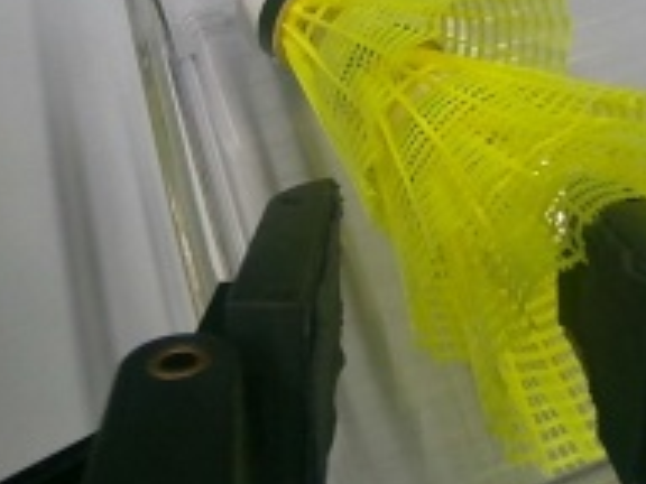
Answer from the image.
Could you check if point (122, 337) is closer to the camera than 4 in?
nope
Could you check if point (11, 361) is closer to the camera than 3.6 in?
nope
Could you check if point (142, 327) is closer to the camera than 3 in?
nope
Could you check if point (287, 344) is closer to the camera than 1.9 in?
nope
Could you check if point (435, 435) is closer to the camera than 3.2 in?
nope
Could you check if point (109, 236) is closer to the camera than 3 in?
nope
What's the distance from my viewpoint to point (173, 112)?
7.9 in
